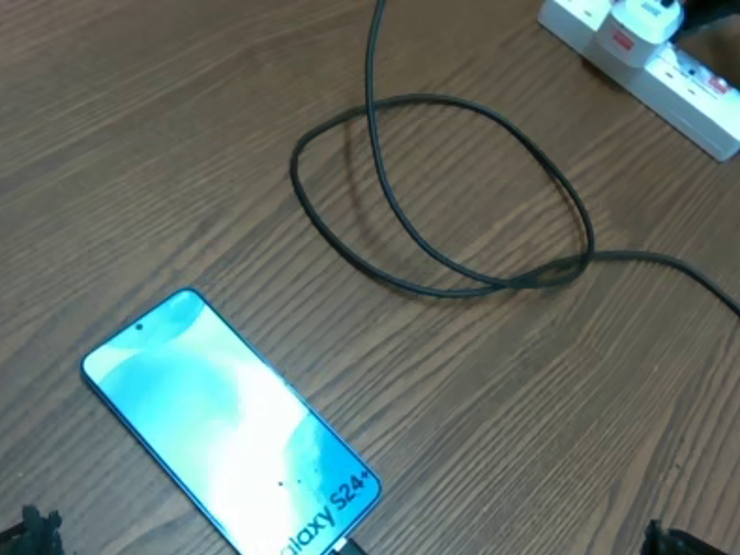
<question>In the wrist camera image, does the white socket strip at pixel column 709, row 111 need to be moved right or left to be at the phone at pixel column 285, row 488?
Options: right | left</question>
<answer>left</answer>
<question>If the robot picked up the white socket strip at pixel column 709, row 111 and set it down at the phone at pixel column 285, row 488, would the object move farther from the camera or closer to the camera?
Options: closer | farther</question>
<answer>closer</answer>
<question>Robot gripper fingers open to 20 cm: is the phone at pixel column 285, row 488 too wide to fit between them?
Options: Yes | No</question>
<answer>No</answer>
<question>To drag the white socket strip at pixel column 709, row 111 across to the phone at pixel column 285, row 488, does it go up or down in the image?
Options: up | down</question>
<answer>down</answer>
